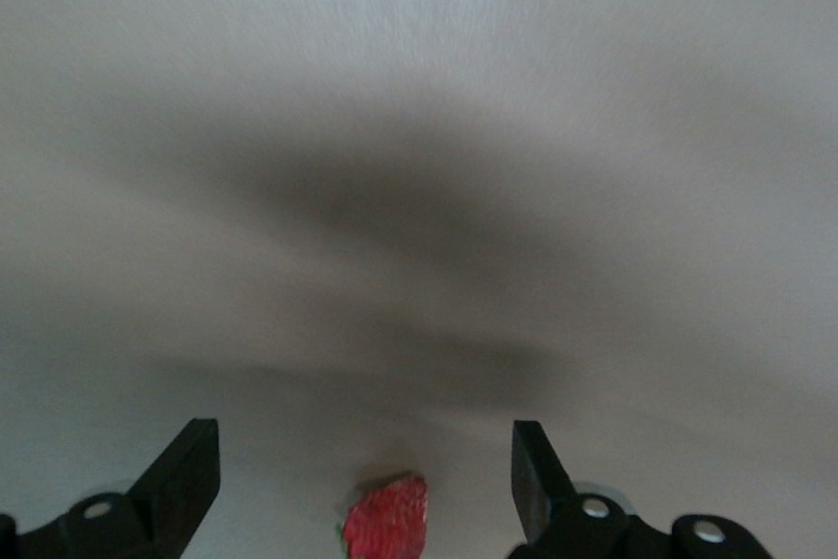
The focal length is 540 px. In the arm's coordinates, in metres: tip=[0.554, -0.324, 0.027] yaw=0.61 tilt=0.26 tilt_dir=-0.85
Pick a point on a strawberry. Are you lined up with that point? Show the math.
Strawberry: pixel (385, 527)
Going straight down, the gripper lands at: (368, 375)
Offset right in the picture ≈ 0.004 m
Offset up in the picture ≈ -0.050 m
Picture right, in the arm's axes = (cos(yaw), sin(yaw)) = (cos(0.61), sin(0.61)) = (0.820, 0.573)
Picture up, in the arm's axes = (-sin(yaw), cos(yaw)) = (-0.573, 0.820)
Move = offset right × picture right + offset up × picture up = 0.004 × (0.820, 0.573) + (-0.050) × (-0.573, 0.820) = (0.032, -0.039) m
New position = tip + move = (0.554, -0.324) + (0.032, -0.039) = (0.586, -0.363) m
Length of the move = √(0.032² + (-0.039)²) = 0.050 m
Lined up (within 0.02 m)? 0.050 ≥ 0.02, so no
